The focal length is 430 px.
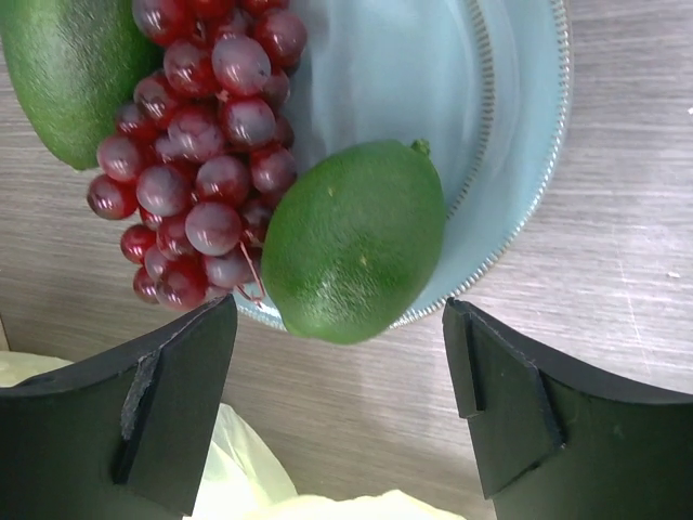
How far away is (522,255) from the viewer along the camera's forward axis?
191mm

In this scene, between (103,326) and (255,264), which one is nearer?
(255,264)

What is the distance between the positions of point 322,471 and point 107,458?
0.227 metres

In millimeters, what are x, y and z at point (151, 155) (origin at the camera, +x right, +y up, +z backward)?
(-79, 42, -170)

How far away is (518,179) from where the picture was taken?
0.539ft

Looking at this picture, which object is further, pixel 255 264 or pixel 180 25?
pixel 255 264

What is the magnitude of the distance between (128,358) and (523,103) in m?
0.153

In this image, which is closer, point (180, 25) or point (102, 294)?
point (180, 25)

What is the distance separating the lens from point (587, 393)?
0.064 meters

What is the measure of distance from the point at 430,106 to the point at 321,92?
0.052 m

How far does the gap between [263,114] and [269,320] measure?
0.109m

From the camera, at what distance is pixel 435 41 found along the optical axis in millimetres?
169

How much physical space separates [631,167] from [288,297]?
5.65 inches

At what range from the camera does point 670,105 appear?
156 millimetres

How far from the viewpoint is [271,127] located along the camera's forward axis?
0.536 ft

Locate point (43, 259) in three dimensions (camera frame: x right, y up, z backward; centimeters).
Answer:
(-22.4, 0.0, -30.9)

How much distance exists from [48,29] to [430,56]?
0.478ft

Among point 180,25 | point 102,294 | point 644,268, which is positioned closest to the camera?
point 180,25

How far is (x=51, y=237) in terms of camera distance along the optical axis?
11.77 inches

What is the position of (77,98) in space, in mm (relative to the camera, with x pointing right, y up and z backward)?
(-112, 67, -173)

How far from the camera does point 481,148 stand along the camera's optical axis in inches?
6.71

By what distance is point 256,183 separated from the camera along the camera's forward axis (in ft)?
0.561

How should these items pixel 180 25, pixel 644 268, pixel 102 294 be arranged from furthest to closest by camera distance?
1. pixel 102 294
2. pixel 644 268
3. pixel 180 25
